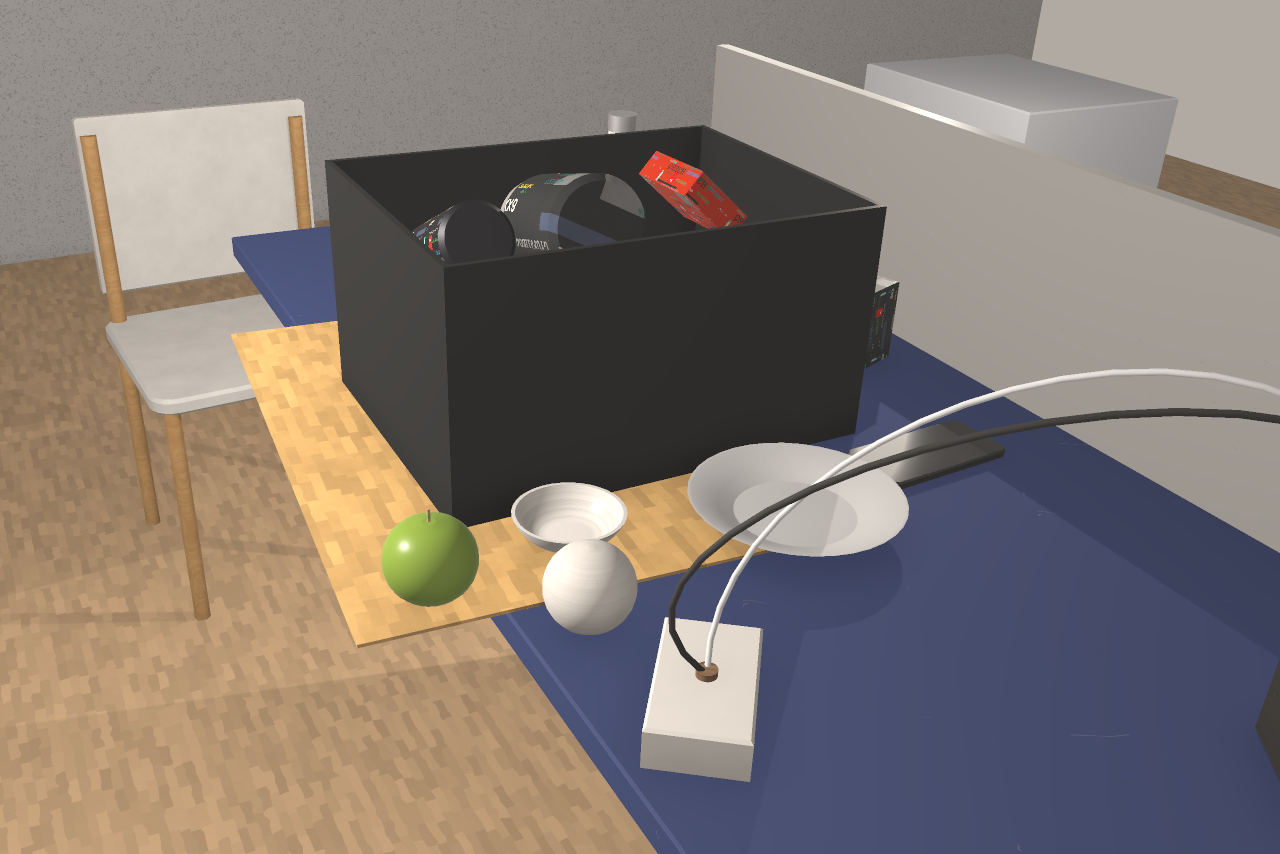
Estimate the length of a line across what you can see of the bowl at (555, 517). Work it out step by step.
Physical size ≈ 8.6 cm
Opposite edges: (517, 525), (623, 503)
Size in pixels = √((623 − 517)² + (525 − 503)²) = 108 px
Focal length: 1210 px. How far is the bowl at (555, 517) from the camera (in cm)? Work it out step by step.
Depth = focal length × physical size ÷ size in pixels = 1210 × 8.6 ÷ 108 = 96.4 cm
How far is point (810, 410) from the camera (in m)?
1.09
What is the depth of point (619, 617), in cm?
82.7
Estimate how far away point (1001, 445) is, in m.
1.11
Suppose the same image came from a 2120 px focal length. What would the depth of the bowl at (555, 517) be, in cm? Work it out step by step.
Depth = focal length × physical size ÷ size in pixels = 2120 × 8.6 ÷ 108 = 168.8 cm
